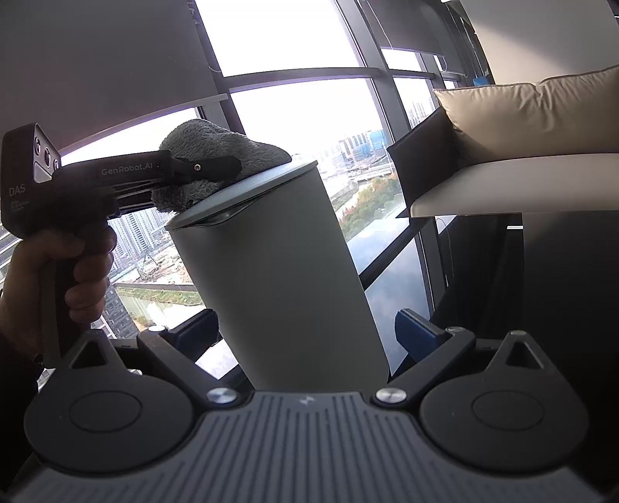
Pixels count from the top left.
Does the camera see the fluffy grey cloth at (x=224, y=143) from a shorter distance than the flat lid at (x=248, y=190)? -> Nope.
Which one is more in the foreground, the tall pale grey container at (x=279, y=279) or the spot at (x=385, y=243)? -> tall pale grey container at (x=279, y=279)
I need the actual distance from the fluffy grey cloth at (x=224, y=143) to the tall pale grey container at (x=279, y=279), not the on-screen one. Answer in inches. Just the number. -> 5.5
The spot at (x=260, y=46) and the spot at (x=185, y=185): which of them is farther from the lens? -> spot at (x=260, y=46)
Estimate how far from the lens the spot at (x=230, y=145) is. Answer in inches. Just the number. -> 9.9
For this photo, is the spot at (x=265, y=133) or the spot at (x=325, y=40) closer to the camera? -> spot at (x=265, y=133)
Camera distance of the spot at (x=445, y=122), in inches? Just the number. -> 49.7
